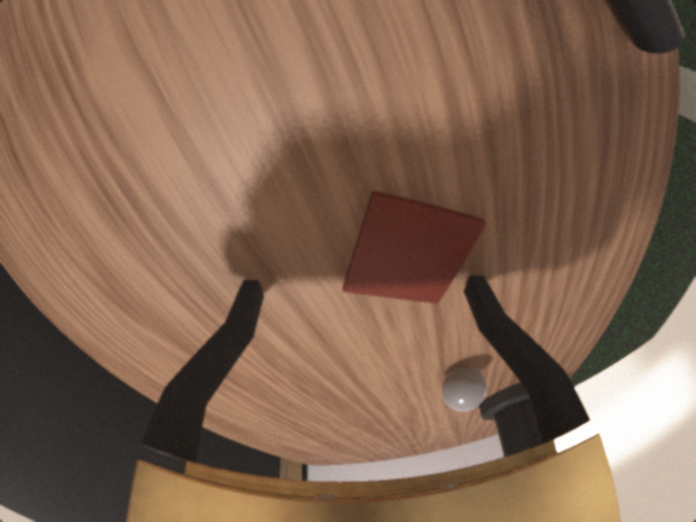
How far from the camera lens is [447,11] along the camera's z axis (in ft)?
0.193

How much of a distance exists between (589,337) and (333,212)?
0.320m

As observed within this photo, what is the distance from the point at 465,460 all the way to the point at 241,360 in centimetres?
63.9

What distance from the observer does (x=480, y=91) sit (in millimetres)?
78

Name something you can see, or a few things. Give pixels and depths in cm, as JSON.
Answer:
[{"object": "tile", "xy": [409, 249], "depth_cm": 11.9}, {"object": "ball", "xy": [464, 388], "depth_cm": 18.0}]

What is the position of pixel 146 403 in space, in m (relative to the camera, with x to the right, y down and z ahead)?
(-0.382, 0.269, 0.359)

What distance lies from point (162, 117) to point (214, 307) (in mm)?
110

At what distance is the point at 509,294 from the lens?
0.491 feet

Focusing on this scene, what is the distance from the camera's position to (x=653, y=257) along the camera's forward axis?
1168mm

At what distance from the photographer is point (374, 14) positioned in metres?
0.061

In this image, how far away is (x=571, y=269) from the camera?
139 mm

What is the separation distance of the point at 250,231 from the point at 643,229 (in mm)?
273

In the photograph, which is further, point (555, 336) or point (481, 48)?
point (555, 336)

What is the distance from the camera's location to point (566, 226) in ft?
0.382

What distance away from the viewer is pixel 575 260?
13.4cm

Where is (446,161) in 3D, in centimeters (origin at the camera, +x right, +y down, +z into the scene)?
(3.9, -3.9, 9.6)

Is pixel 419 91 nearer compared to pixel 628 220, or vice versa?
pixel 419 91

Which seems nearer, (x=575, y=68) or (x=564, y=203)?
(x=575, y=68)
